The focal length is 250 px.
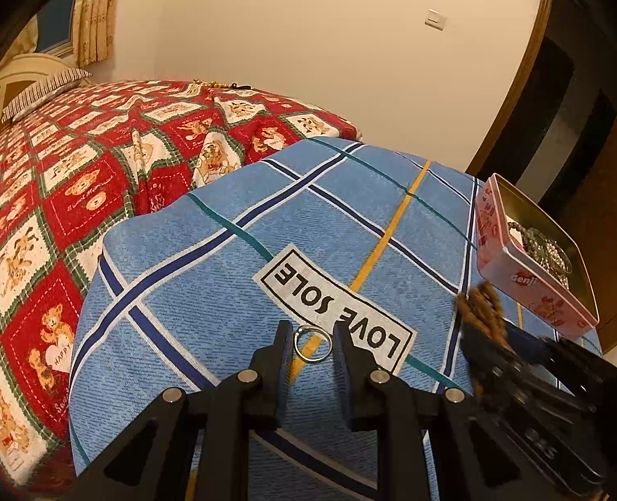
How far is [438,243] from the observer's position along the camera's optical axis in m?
0.196

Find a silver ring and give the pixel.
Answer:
(311,342)

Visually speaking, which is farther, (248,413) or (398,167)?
(398,167)

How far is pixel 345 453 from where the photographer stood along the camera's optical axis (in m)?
0.082

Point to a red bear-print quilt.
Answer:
[85,180]

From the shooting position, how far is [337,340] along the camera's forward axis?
10.3 cm

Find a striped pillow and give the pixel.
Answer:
(45, 91)

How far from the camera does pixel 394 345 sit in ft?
0.419

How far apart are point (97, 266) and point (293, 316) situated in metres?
0.114

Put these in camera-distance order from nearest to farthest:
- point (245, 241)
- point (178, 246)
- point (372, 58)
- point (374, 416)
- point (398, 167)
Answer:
point (374, 416) → point (178, 246) → point (245, 241) → point (398, 167) → point (372, 58)

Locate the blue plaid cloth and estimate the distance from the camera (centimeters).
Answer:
(235, 277), 12.2 centimeters

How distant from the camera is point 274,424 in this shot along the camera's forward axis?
6.2 cm

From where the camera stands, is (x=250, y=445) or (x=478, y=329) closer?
(x=250, y=445)

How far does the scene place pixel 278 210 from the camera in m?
0.165

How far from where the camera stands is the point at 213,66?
1198 mm

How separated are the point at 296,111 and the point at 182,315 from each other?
358 millimetres

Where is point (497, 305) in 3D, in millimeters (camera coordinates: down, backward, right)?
(37, -138, 135)

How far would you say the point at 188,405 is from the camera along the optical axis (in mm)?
61

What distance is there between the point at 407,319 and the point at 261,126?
273mm

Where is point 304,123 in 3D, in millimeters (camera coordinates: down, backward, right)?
(-183, -328, -7)

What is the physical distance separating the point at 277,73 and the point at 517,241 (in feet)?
4.578
